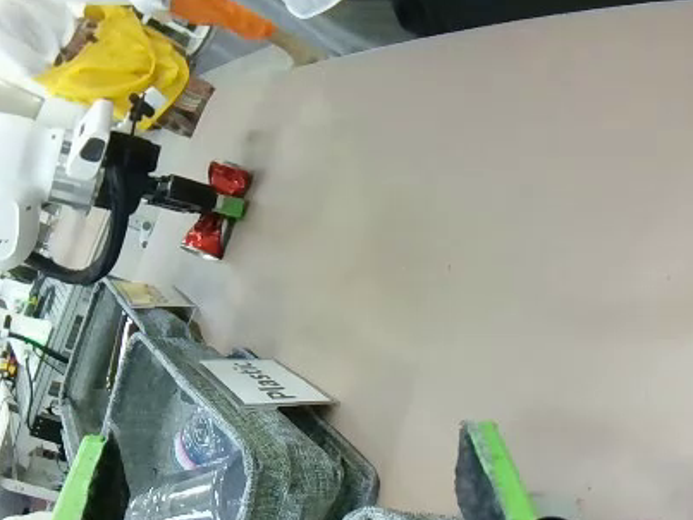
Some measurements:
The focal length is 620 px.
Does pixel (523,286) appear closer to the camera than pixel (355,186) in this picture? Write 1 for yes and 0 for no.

1

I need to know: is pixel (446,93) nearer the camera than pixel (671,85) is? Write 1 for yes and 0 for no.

0

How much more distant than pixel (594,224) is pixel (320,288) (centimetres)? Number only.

20.9

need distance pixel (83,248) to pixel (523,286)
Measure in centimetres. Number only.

213.3

